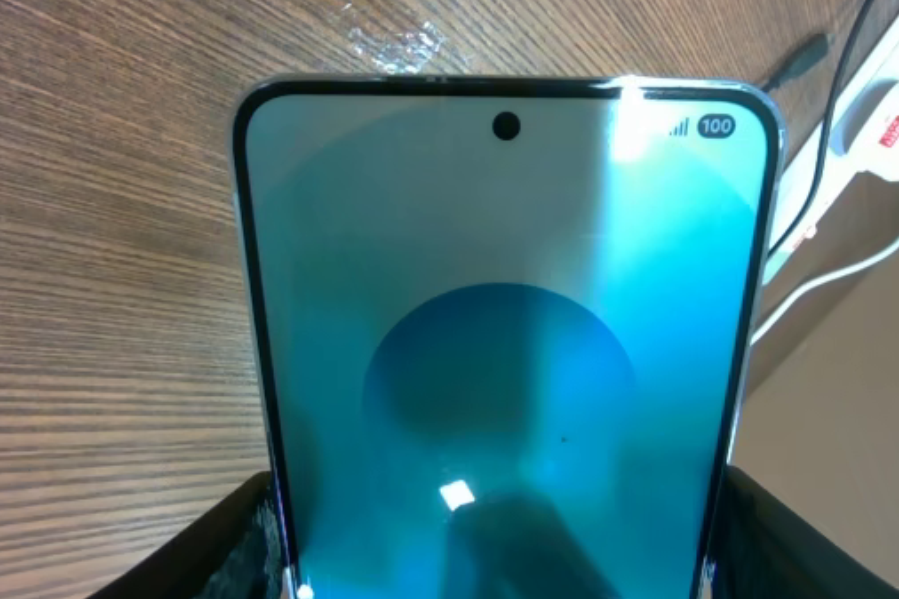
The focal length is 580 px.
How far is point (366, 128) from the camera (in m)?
0.07
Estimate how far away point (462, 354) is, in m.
0.08
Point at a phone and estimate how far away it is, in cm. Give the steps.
Position in the image: (503, 226)
Edges: (256, 346), (747, 346)
Apparent size = 747 − 256 = 491 px
Physical size ≈ 6.8 cm
Distance from the camera = focal length × physical size ÷ apparent size = 580 × 6.8 ÷ 491 = 8.0 cm
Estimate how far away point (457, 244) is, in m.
0.07
